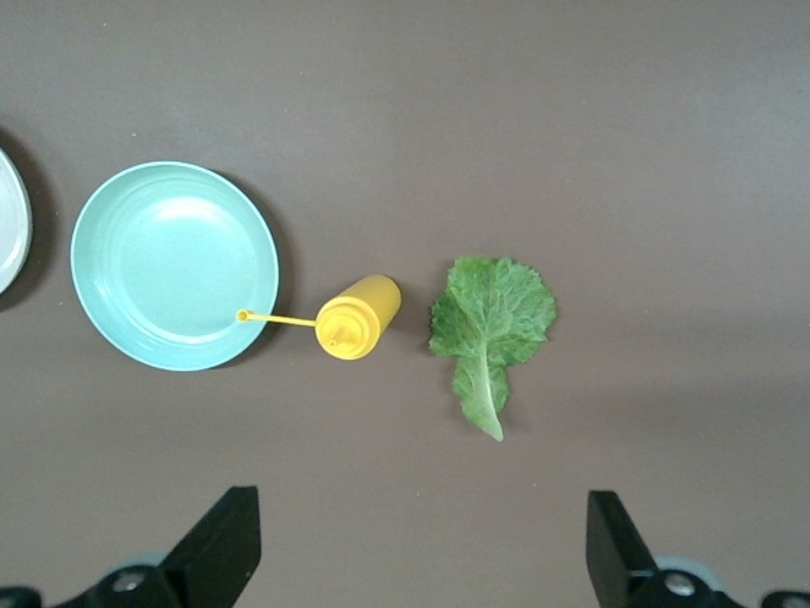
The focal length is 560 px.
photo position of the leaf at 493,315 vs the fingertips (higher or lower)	higher
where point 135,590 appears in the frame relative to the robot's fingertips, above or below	below
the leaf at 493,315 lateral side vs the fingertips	right
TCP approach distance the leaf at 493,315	0.37 metres
